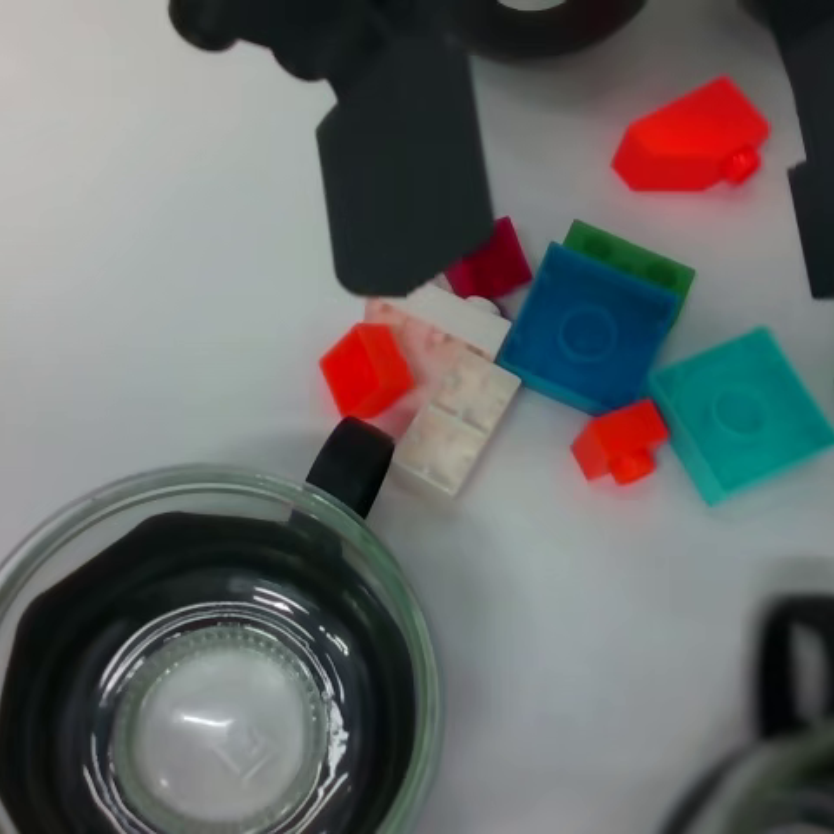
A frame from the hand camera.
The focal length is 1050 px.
If the image were mistakenly rotated 180 degrees, which side of centre would the green block at (x=586, y=238) land on, right or left? Return JSON.
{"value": "left"}
If each half of the frame held a separate inventory, which half's inventory, left or right, would contain the small red block at (x=617, y=443)? Return JSON.
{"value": "right"}
